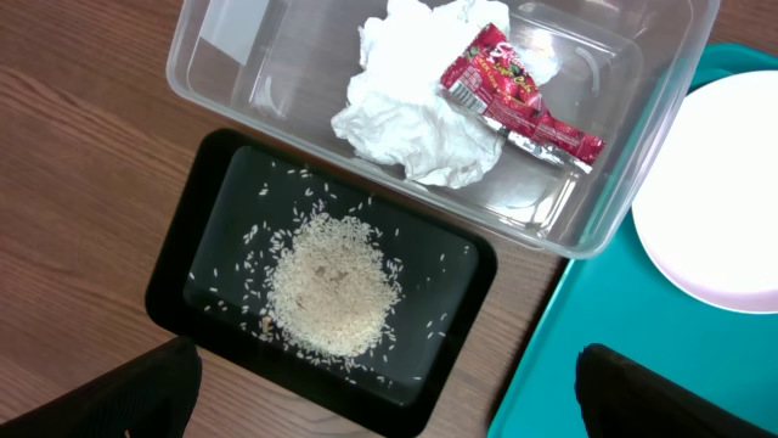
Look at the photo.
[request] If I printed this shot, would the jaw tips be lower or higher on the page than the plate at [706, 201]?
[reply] Lower.
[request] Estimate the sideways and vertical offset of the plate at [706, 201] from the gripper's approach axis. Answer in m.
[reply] Right by 0.262 m; down by 0.056 m.
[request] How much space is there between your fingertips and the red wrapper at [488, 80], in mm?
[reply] About 273 mm.
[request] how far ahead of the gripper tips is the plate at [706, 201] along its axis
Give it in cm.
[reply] About 22.8 cm.
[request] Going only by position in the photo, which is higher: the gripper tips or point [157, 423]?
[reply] The gripper tips.
